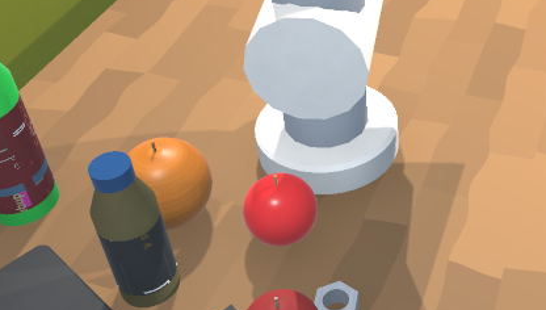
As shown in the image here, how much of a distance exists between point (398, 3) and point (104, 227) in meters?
0.501

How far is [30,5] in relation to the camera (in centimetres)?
125.8

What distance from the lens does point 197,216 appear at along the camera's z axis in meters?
0.706

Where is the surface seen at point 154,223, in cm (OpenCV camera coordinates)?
(-8.7, 5.1, 61.6)

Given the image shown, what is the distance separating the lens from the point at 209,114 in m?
0.834

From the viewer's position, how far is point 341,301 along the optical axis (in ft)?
2.081

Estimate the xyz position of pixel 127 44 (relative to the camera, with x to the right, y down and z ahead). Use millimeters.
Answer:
(-165, -128, 950)

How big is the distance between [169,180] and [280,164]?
102 mm

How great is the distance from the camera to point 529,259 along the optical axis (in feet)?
2.103

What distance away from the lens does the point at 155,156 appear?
2.235 ft

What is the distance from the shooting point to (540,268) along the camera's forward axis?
63.2 cm

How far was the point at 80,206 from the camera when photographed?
0.757 metres
